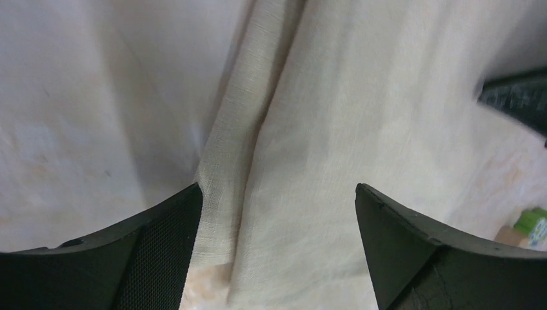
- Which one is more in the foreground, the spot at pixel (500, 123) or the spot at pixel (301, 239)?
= spot at pixel (301, 239)
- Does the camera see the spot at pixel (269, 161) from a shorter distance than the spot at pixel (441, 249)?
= Nope.
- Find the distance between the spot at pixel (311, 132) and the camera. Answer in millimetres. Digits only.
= 169
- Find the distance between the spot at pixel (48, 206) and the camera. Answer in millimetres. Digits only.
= 124
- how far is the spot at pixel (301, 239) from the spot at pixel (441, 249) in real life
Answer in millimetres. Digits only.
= 139
